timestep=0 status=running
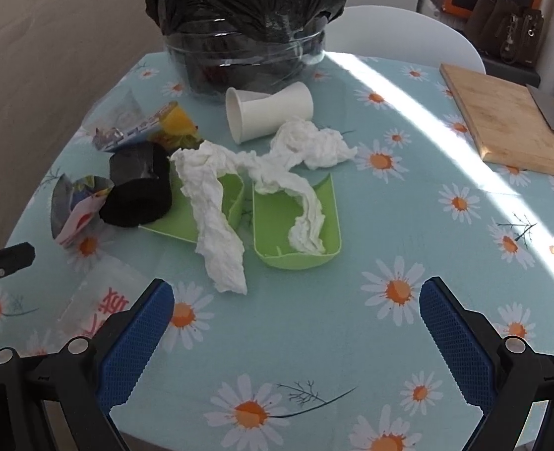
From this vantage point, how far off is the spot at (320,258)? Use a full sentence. The distance from the camera to the spot at (320,258) is 23.7 cm.
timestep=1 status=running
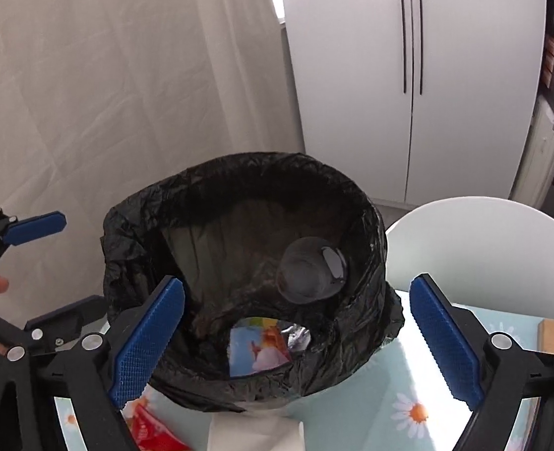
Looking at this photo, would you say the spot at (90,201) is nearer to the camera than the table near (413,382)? no
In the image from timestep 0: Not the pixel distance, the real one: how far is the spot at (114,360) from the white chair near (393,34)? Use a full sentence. Measured point to point, the spot at (114,360) and the white chair near (393,34) are 67.8 cm apart.
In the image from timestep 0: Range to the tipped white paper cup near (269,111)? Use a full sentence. In camera coordinates, the tipped white paper cup near (269,111) has a depth of 30.6 cm.
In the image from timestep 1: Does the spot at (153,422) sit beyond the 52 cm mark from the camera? no
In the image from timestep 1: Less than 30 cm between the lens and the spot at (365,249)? yes
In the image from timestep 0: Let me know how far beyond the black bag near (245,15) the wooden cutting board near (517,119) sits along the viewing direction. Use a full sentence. How much farther the wooden cutting board near (517,119) is than the black bag near (245,15) from the camera: 9.4 cm.
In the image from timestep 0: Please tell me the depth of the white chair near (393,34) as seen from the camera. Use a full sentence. The picture puts the white chair near (393,34) at a depth of 51.0 cm.
